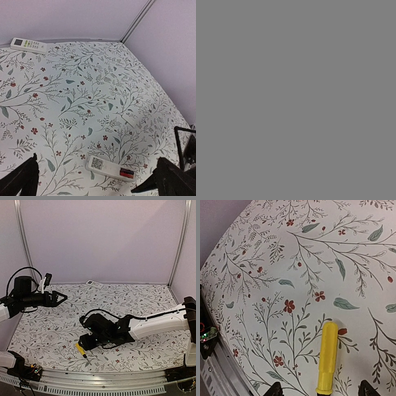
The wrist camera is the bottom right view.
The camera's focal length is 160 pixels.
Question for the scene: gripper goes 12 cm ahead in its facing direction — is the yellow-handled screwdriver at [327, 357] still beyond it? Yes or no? no
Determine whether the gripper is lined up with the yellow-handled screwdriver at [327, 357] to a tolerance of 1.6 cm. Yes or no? no
